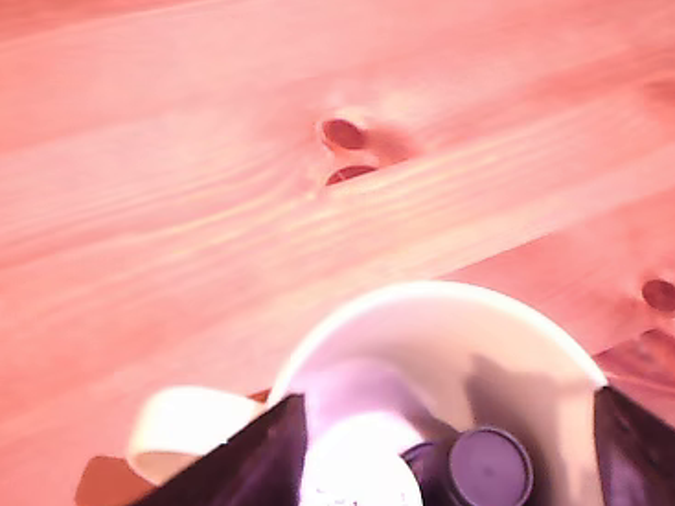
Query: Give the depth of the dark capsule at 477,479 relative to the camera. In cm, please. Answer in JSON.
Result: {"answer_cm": 20}
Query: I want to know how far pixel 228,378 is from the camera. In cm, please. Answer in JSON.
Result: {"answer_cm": 26}
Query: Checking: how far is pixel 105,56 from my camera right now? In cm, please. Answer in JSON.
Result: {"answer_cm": 31}
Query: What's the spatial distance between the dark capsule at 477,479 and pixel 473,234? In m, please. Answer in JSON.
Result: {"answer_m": 0.12}
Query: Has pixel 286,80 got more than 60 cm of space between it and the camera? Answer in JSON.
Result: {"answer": false}
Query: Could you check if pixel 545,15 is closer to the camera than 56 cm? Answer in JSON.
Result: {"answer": true}
